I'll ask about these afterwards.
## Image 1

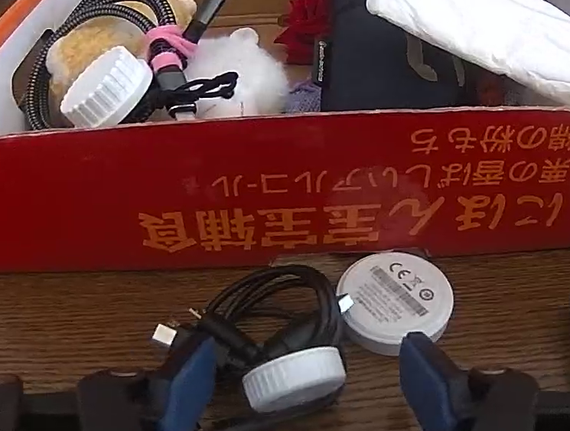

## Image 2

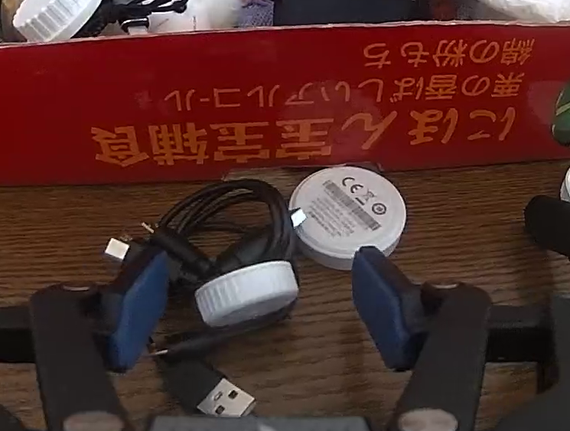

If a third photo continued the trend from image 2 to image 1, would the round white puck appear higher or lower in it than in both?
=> lower
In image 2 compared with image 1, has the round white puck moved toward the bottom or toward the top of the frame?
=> toward the top
